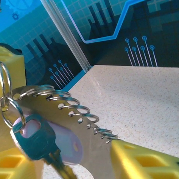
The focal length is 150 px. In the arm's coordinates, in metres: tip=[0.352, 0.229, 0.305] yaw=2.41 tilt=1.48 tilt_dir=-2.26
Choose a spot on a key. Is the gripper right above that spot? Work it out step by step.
Key: at (35, 138)
Where the gripper would land: (77, 147)
Offset right in the image: about -0.008 m
Offset up in the image: about -0.011 m, ignoring height (the point only appears above the landing spot because of the viewpoint)
Image right, in the arm's axes = (cos(yaw), sin(yaw)) = (cos(2.41), sin(2.41)) = (-0.744, 0.668)
Image up, in the arm's axes = (-sin(yaw), cos(yaw)) = (-0.668, -0.744)
Move = offset right * image right + offset up * image up = -0.008 * (-0.744, 0.668) + (-0.011) * (-0.668, -0.744) = (0.013, 0.003) m
Goal = tip + move = (0.352, 0.229) + (0.013, 0.003) = (0.365, 0.232) m
Length of the move = sqrt(0.013^2 + 0.003^2) = 0.013 m
Lined up (within 0.02 m)? 0.013 < 0.02, so yes
